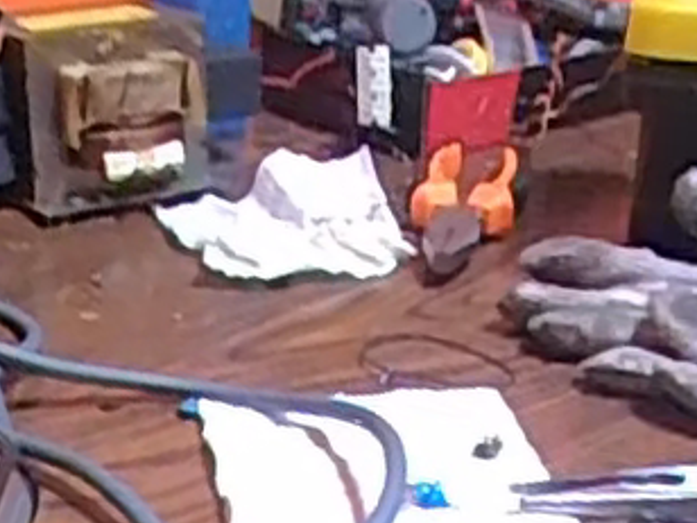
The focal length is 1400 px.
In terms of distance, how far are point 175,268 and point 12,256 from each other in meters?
0.070

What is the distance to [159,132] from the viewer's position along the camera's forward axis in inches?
24.22

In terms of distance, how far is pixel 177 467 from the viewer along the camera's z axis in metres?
0.433

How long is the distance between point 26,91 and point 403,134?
7.87 inches

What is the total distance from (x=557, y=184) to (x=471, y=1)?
13.0cm

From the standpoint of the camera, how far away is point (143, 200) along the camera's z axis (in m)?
0.619

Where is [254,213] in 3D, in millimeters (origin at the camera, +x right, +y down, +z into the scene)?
(-42, -21, 628)

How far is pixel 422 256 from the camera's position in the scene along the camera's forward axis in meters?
0.592

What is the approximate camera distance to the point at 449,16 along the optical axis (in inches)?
30.01

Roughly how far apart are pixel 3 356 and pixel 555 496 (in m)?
0.181

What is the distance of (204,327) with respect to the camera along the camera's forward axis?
0.529 m

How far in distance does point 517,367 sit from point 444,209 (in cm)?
12.1

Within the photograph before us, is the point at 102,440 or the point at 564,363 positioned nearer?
the point at 102,440

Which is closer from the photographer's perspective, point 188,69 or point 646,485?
point 646,485

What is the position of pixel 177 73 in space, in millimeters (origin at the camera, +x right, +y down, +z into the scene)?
(-76, -83, 616)

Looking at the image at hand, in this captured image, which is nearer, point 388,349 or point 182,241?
point 388,349

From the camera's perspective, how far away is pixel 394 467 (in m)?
0.396

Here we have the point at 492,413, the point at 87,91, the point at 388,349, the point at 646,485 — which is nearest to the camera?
the point at 646,485

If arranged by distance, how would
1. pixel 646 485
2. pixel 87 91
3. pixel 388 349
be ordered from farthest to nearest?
1. pixel 87 91
2. pixel 388 349
3. pixel 646 485

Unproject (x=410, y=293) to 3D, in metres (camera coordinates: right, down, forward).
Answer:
(0.025, 0.013, 0.568)

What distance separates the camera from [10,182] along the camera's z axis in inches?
23.88

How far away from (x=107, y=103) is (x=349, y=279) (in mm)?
131

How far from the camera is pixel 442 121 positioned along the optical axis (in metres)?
0.700
